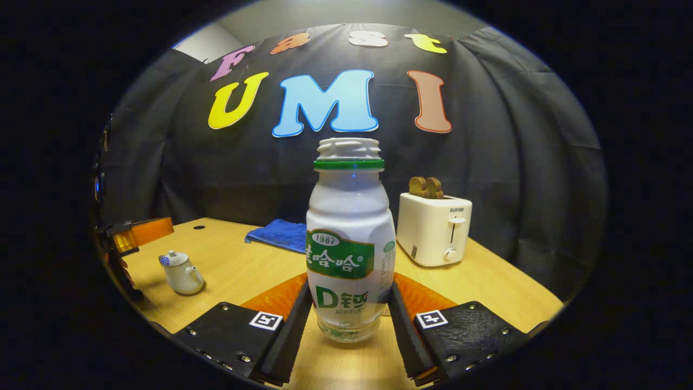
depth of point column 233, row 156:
22 inches.
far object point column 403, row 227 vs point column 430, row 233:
Point column 403, row 227.
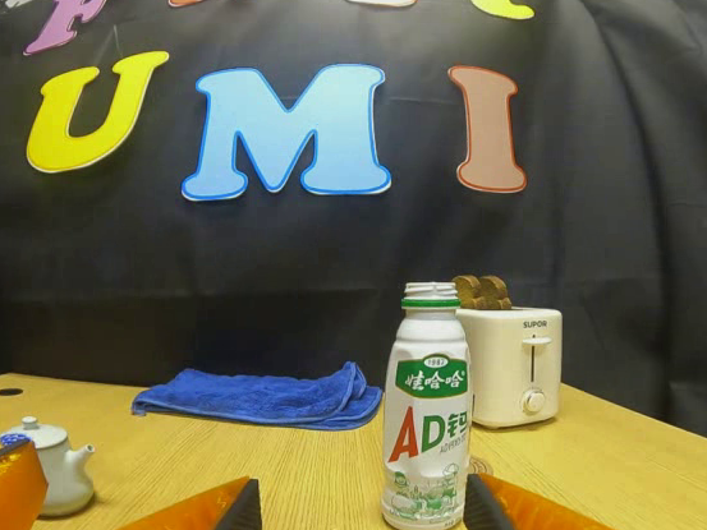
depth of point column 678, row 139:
23 inches.
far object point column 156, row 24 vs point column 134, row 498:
Point column 156, row 24.
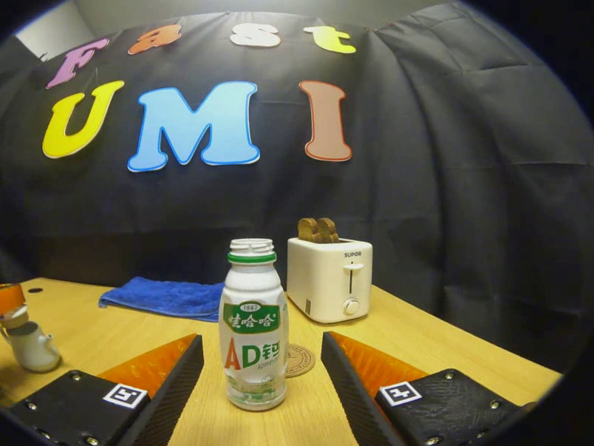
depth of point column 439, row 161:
24 inches.
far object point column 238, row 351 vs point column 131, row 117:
Point column 131, row 117.
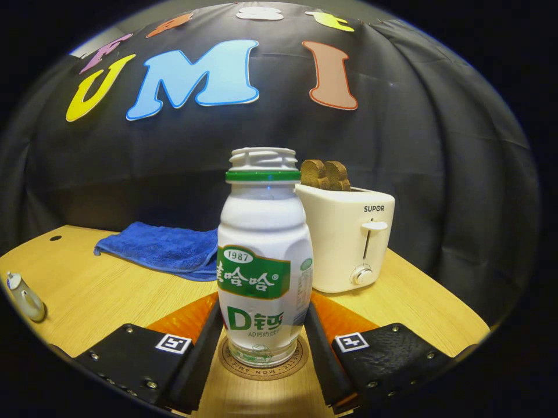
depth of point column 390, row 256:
14 inches.
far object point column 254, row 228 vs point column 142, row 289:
Point column 142, row 289.
